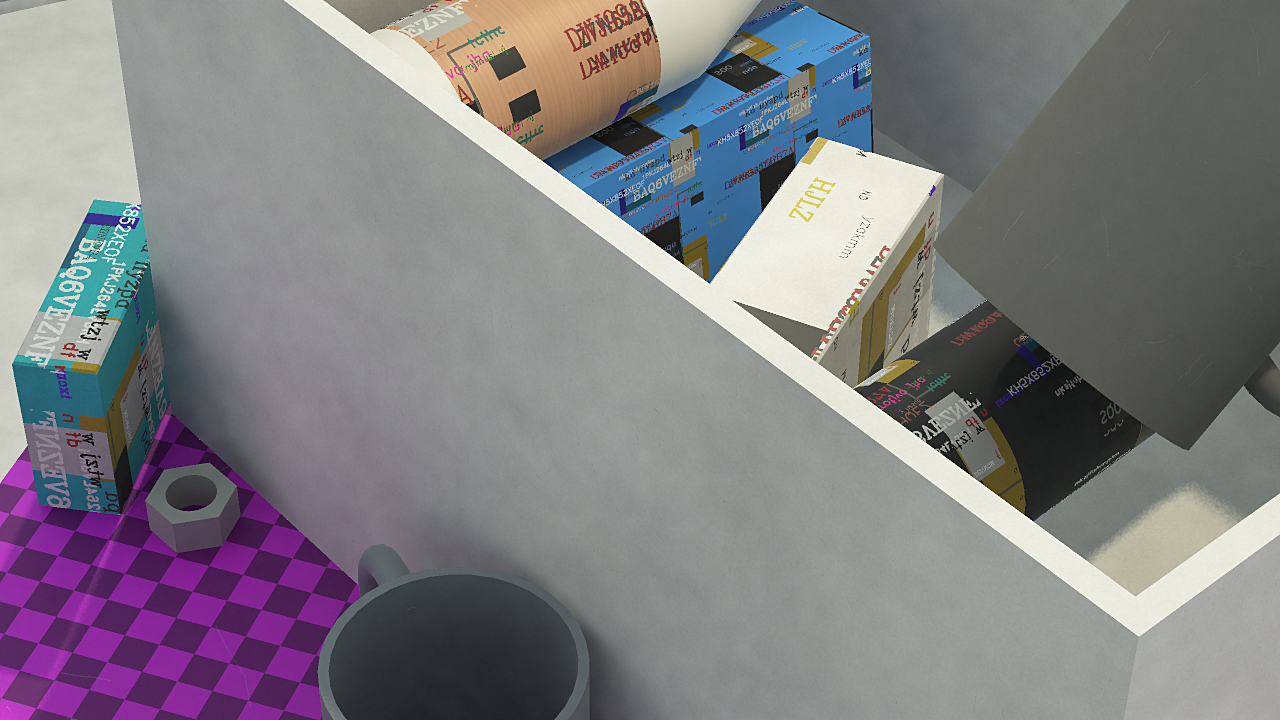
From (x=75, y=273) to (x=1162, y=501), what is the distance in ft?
1.19

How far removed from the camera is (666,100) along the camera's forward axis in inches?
36.76

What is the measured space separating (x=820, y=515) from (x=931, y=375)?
0.416 ft

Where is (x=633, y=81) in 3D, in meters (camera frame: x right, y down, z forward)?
(-0.002, -0.089, 0.893)

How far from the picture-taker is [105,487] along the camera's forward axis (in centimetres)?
91.0

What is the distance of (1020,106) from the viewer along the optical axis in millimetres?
999

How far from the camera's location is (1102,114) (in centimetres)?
70.8

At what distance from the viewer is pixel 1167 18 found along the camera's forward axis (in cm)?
70.6

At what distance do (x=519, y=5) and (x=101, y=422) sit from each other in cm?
18.7

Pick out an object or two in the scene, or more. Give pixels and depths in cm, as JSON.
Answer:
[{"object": "box", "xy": [94, 367], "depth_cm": 87.7}, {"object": "mug", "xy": [452, 648], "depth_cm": 81.4}]

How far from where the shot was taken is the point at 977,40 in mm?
1001

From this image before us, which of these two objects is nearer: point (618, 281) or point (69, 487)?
point (618, 281)

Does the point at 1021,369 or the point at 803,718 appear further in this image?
the point at 1021,369

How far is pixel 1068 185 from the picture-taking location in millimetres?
707

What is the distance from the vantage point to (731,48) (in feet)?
3.14

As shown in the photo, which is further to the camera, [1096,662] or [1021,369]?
[1021,369]

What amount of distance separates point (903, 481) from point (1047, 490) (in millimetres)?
166

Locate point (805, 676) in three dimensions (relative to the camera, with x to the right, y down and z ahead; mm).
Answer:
(41, 79, 700)
